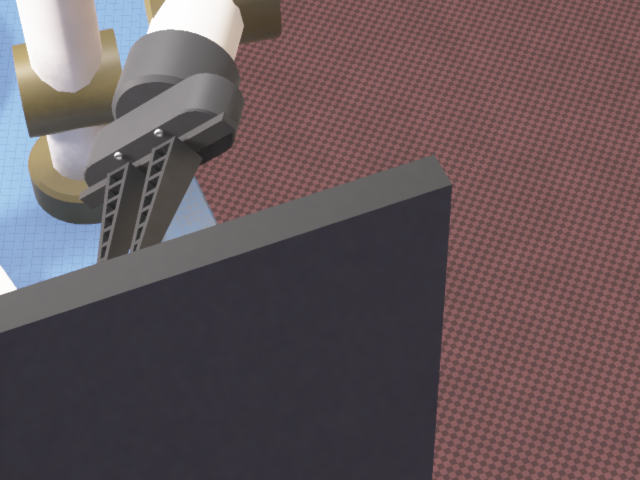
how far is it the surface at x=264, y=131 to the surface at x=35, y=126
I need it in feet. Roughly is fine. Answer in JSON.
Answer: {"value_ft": 5}
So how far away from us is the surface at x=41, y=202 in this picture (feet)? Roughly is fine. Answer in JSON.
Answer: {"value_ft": 4}
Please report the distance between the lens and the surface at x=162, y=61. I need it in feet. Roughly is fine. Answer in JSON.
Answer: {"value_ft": 3}
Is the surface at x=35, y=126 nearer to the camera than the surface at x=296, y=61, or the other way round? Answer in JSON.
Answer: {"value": "surface at x=35, y=126"}
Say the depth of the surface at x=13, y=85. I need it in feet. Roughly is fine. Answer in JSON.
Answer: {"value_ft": 5}
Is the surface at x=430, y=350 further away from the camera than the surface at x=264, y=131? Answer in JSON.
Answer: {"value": false}
